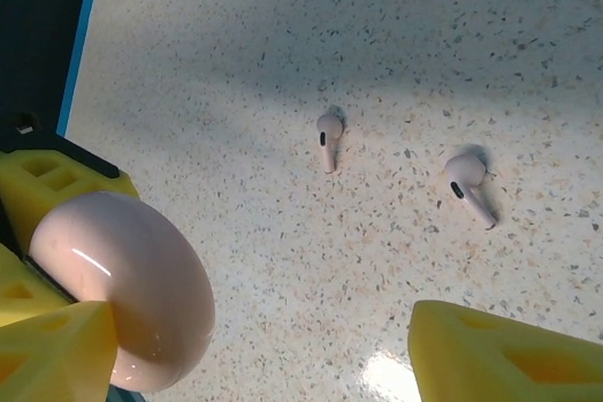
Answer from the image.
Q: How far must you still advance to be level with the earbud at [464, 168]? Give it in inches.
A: ~3.9 inches.
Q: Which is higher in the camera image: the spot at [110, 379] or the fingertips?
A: The fingertips.
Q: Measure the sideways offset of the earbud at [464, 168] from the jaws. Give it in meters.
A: Right by 0.087 meters.
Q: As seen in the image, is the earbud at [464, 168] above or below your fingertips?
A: Above.
